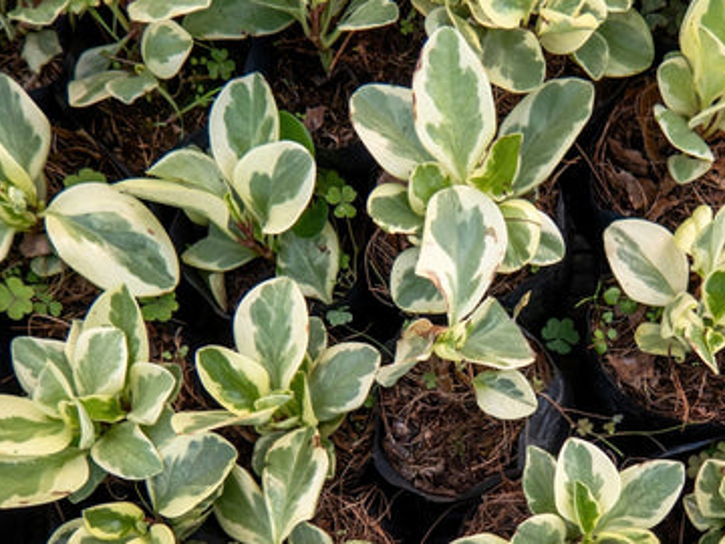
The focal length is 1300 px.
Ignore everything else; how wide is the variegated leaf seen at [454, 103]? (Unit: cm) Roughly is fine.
around 3 cm

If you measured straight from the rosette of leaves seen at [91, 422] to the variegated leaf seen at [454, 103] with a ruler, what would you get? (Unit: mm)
around 226 mm

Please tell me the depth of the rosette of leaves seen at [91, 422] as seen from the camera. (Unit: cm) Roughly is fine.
around 61 cm

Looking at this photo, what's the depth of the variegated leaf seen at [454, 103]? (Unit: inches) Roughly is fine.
around 23 in

